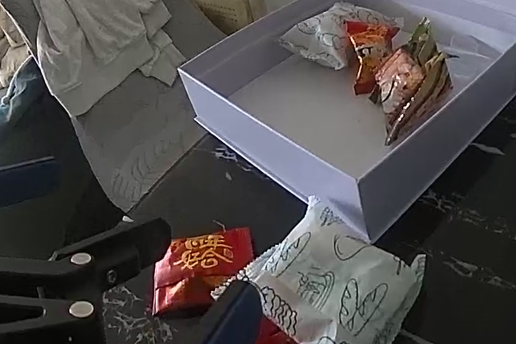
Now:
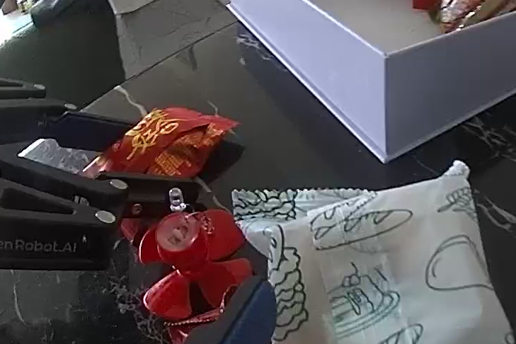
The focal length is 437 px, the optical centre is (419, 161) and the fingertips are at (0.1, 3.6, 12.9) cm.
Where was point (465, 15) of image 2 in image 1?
[403, 107]
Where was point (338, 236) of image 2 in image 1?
[360, 321]
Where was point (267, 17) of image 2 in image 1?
[237, 136]
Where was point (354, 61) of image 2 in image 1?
[330, 182]
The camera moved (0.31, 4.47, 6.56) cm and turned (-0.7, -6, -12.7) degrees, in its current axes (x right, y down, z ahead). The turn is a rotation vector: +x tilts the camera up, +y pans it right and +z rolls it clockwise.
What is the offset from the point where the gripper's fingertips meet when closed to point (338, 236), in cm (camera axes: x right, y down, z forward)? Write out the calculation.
Same point in image 1: (360, 321)
Lens distortion: too large to triangulate
Estimated depth ≈ 12.8 cm
Right of the camera = (x - centre x) · depth / focal length = (338 - 419) · 12.8 / 437 = -2.4 cm
Down from the camera = (y - centre y) · depth / focal length = (236 - 161) · 12.8 / 437 = 2.2 cm
Offset = (right, down, depth) - fingertips = (-2.4, 2.2, 12.8) - (0.1, 3.6, 12.9) = (-2.5, -1.4, -0.1) cm
If I closed now, would that point be between the fingertips? maybe
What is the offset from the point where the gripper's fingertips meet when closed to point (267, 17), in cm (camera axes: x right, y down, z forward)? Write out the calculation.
Same point in image 1: (237, 136)
Lens distortion: too large to triangulate
Estimated depth ≈ 26.0 cm
Right of the camera ≈ -9.9 cm
Down from the camera ≈ -9.3 cm
Offset = (right, down, depth) - fingertips = (-9.9, -9.3, 26.0) - (0.1, 3.6, 12.9) = (-10.0, -12.9, 13.1) cm
If I closed now, would that point be between the fingertips? no
